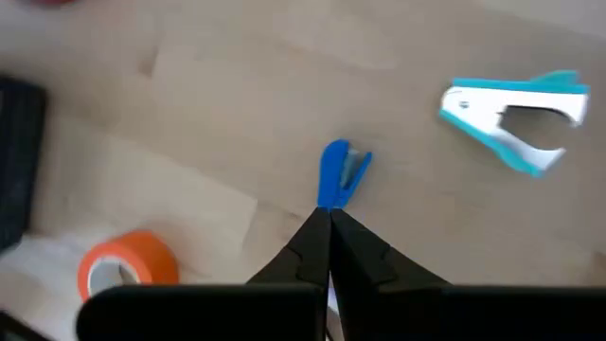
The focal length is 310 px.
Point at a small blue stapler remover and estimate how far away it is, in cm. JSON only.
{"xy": [340, 172], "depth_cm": 16.4}
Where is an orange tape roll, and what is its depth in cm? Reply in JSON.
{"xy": [126, 268], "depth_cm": 20.9}
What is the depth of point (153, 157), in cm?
20.8
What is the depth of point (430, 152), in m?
0.166
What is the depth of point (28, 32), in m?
0.220
